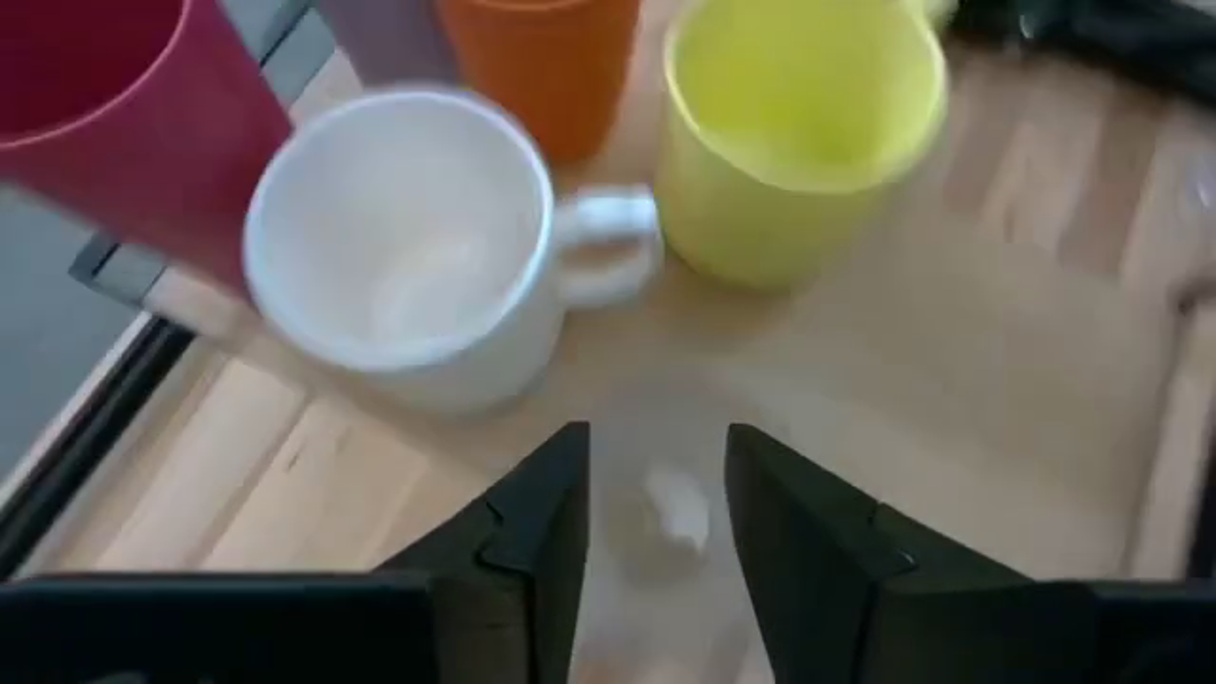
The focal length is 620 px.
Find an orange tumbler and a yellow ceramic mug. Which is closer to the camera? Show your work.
Orange tumbler: pixel (542, 48), depth ≈ 19.7 cm
Yellow ceramic mug: pixel (804, 76), depth ≈ 22.2 cm
Comparison: 19.7 < 22.2
Closer to the camera: orange tumbler
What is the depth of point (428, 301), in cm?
21.7
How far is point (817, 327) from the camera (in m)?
0.26
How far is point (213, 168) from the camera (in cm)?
16.8
